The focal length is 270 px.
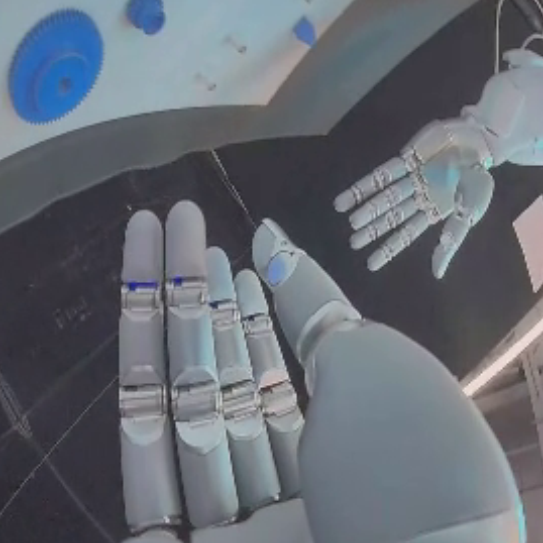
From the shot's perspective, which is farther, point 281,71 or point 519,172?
point 519,172

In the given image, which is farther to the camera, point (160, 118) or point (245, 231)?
point (245, 231)

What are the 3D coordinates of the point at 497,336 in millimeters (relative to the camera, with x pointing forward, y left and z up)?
(902, -987, -194)

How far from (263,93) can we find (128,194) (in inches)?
20.28

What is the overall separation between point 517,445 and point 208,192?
3.11 metres

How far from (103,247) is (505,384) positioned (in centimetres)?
336.1

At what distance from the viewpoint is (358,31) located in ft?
1.17

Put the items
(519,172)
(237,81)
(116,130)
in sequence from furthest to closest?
(519,172)
(237,81)
(116,130)

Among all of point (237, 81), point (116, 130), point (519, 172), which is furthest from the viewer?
point (519, 172)

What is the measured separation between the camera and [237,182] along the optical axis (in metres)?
0.97

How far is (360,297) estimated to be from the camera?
3.230 feet

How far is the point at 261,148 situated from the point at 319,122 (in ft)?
1.08

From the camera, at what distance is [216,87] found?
11.45 inches

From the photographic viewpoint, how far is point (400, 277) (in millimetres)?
958

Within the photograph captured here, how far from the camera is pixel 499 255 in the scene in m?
0.87

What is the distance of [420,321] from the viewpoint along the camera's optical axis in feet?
3.16

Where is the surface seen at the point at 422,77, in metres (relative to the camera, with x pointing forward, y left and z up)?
(0.599, -0.373, 0.437)

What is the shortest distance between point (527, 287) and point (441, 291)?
1.533 ft

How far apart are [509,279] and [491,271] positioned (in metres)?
0.11

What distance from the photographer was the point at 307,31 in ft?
0.89

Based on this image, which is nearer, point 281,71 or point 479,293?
point 281,71

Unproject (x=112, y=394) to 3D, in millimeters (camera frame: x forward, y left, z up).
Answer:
(619, 422, -229)

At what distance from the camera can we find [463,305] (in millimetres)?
925
